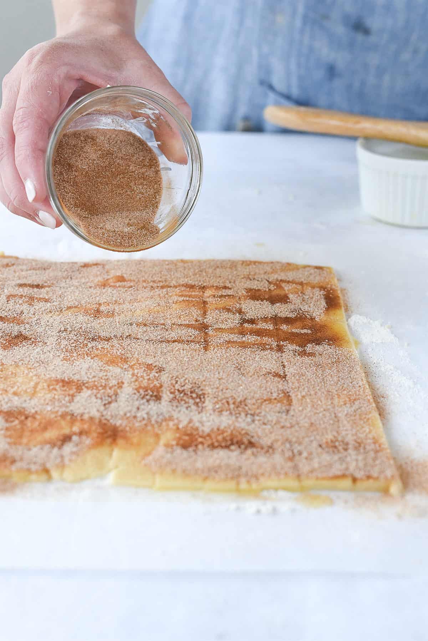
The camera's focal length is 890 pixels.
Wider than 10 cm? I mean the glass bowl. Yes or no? no
